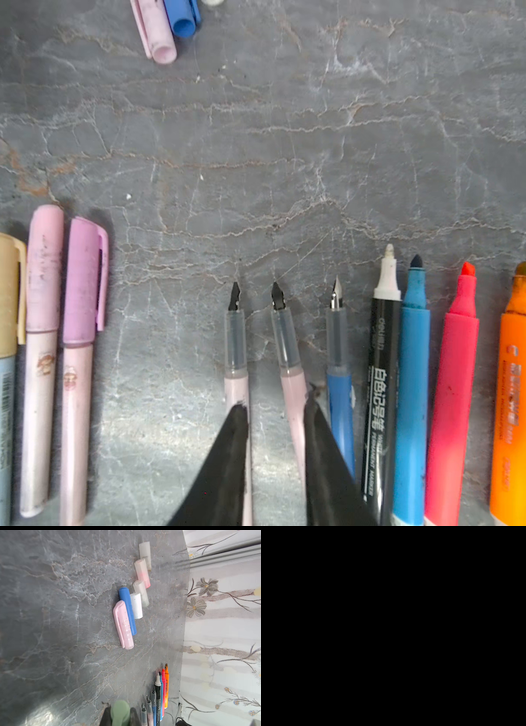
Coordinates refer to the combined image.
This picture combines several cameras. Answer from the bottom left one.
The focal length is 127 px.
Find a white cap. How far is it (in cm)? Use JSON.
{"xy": [136, 606], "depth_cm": 16.9}
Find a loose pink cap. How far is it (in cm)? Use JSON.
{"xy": [122, 624], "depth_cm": 14.9}
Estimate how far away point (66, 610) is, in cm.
9.8
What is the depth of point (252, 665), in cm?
56.7
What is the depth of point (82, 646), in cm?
11.3
